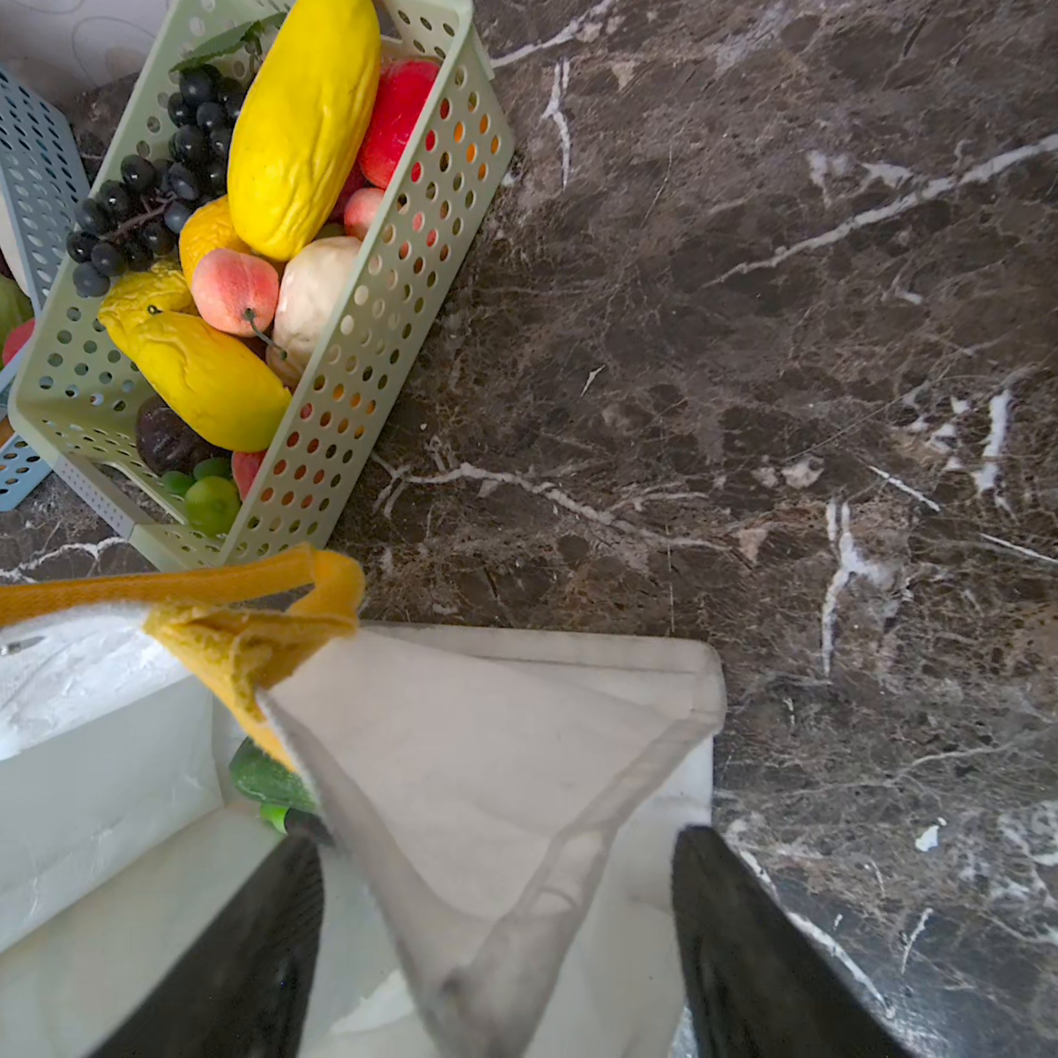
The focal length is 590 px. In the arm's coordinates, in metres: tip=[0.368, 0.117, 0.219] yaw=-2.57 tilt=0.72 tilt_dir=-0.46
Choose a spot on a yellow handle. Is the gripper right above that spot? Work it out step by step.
Yellow handle: at (237, 648)
Spot straight below the gripper: (663, 698)
Error right in the image ≈ -0.053 m
Error up in the image ≈ 0.030 m
Image right, in the arm's axes = (cos(yaw), sin(yaw)) = (cos(-2.57), sin(-2.57)) = (-0.841, -0.541)
Image up, in the arm's axes = (-sin(yaw), cos(yaw)) = (0.541, -0.841)
Move = error right × image right + error up × image up = -0.053 × (-0.841, -0.541) + 0.030 × (0.541, -0.841) = (0.061, 0.003) m
Target = tip + move = (0.368, 0.117) + (0.061, 0.003) = (0.429, 0.120) m
Distance to move = √(0.061² + 0.003²) = 0.061 m
Lined up (within 0.02 m)? 0.061 ≥ 0.02, so no
